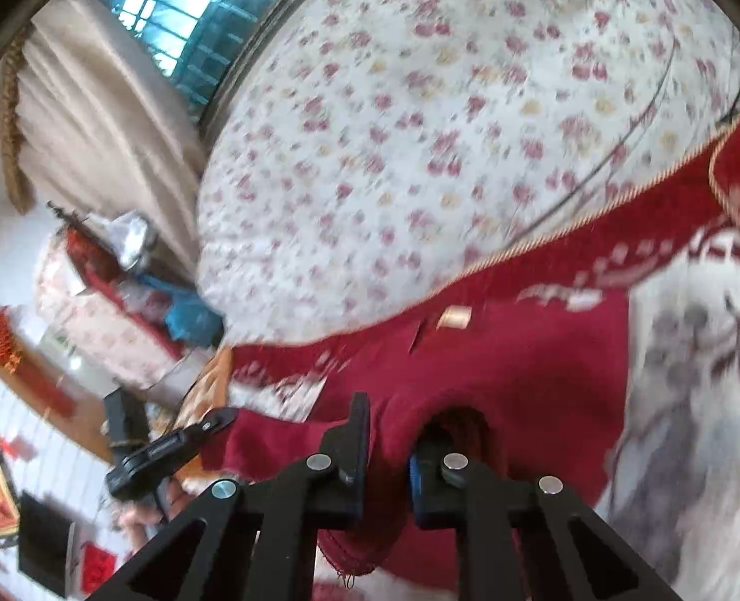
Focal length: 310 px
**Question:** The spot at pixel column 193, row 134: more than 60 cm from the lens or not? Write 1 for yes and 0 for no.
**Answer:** 1

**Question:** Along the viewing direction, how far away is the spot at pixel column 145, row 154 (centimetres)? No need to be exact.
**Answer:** Approx. 70 cm

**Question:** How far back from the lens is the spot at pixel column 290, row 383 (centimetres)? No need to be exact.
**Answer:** Approx. 66 cm

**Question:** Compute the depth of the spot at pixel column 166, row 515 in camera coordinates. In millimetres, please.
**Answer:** Approx. 207 mm

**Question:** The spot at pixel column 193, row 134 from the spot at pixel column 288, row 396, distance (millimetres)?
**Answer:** Approx. 832 mm

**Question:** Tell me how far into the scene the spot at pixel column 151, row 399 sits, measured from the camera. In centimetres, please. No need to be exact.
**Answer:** Approx. 133 cm

